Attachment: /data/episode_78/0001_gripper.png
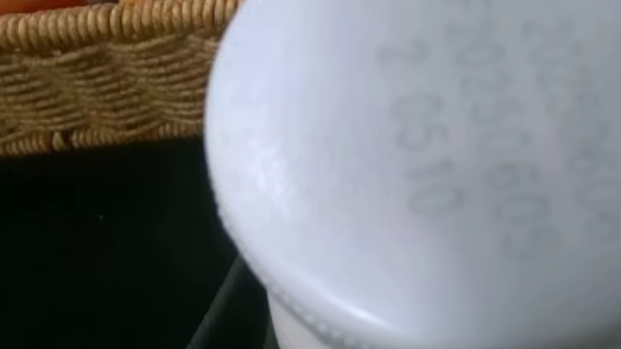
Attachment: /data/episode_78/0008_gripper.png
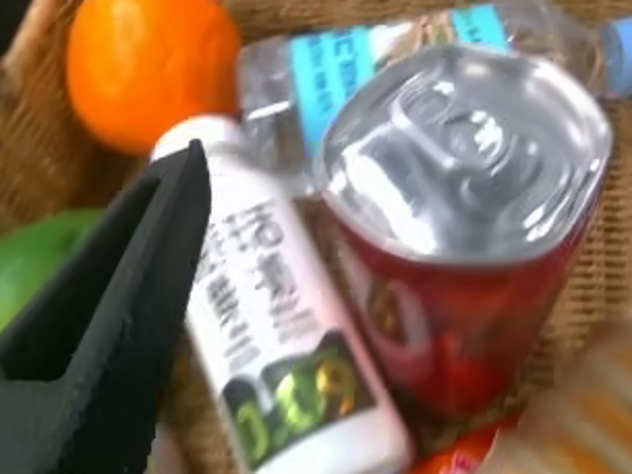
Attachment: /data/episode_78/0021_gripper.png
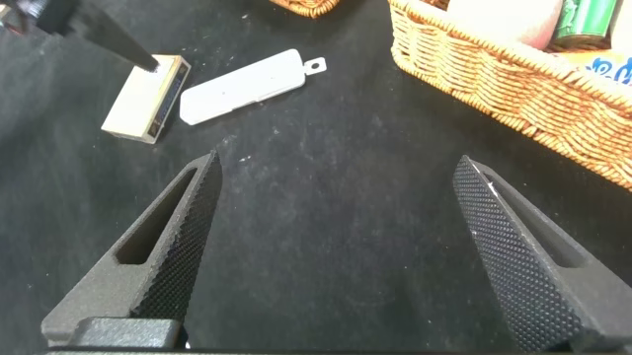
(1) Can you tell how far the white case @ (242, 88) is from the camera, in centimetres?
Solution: 29.8
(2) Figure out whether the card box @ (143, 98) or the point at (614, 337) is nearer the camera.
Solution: point at (614, 337)
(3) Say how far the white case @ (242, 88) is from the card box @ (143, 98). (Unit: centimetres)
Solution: 11.3
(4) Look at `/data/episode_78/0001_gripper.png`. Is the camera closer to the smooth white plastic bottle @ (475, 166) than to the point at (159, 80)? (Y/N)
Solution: Y
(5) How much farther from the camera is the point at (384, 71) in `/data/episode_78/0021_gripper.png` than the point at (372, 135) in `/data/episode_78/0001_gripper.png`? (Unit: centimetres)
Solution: 20.7
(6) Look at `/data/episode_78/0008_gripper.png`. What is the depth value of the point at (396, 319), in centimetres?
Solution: 16.4
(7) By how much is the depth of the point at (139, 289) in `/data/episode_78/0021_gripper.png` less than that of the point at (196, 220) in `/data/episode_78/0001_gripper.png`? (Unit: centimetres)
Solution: 13.2
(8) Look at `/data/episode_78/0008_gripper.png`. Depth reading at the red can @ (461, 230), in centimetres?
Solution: 12.9
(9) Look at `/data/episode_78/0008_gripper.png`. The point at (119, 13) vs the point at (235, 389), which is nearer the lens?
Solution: point at (235, 389)
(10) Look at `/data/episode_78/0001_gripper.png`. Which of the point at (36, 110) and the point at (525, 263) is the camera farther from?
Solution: point at (36, 110)
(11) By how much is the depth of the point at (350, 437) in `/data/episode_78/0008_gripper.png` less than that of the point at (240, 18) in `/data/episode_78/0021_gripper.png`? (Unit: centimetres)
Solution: 15.0
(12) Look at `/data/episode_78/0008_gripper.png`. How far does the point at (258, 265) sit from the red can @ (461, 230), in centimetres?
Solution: 11.0
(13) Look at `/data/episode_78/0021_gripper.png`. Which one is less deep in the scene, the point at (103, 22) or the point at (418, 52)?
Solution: point at (418, 52)
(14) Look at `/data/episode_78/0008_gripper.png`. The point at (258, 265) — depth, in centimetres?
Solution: 22.8
